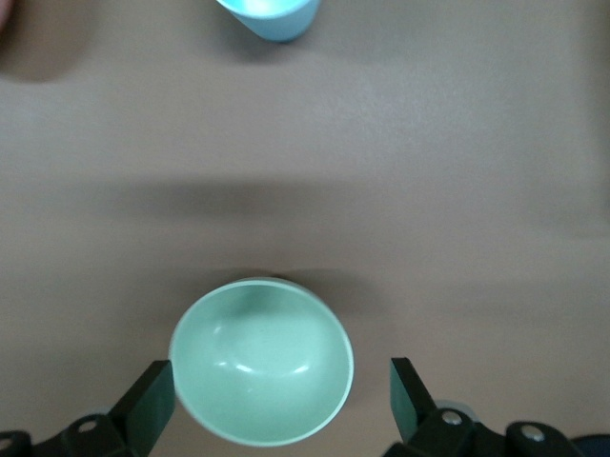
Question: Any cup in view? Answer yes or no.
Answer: yes

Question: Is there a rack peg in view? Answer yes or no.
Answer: no

